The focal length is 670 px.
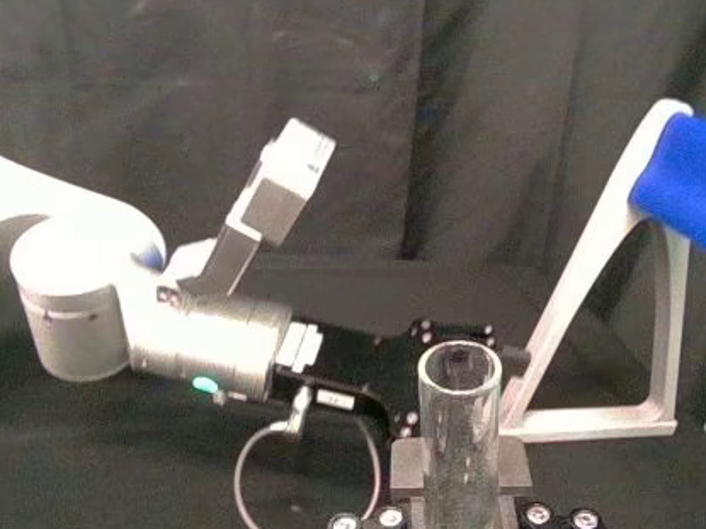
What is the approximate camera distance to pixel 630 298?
94.1cm

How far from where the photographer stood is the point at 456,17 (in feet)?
2.49

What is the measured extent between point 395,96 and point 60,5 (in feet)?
1.23

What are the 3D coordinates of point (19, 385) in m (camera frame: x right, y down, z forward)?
(-0.258, 0.094, 0.544)

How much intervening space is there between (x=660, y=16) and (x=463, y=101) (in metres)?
0.25

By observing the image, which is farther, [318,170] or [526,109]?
[526,109]

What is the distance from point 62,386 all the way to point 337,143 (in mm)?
414

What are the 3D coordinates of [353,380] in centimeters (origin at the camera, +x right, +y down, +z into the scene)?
(0.1, 6.5, 38.1)

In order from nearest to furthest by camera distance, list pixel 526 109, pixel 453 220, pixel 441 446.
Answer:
pixel 441 446 < pixel 526 109 < pixel 453 220

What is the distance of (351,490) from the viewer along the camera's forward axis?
1.531ft

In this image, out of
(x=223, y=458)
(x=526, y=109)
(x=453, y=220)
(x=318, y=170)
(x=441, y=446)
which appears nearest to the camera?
(x=441, y=446)

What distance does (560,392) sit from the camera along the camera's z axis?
0.61m

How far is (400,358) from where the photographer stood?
1.298 ft

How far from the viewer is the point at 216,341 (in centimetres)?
38.0

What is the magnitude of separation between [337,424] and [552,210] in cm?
47.9

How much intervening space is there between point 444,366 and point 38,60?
74.6 cm

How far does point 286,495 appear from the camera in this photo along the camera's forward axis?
0.46 m

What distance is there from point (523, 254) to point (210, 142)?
0.43 metres

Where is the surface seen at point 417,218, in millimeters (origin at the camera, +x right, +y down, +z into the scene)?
(86, -61, 875)

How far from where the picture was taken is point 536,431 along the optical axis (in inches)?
21.21

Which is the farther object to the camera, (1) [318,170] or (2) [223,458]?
(2) [223,458]

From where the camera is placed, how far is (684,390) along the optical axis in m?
0.97

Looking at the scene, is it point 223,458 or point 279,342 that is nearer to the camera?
point 279,342
